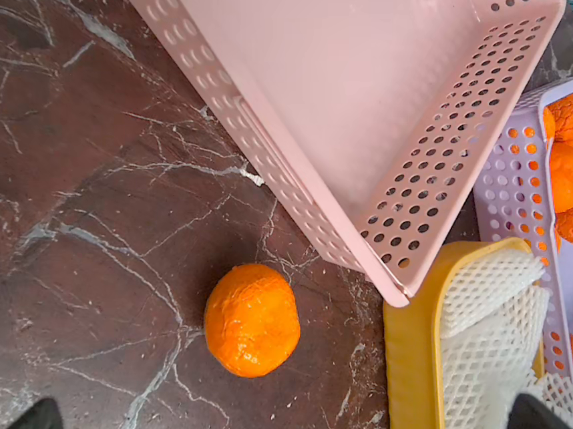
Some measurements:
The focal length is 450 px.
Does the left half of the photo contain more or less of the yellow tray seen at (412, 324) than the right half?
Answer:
less
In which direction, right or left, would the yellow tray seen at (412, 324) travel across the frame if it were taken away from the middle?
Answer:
right
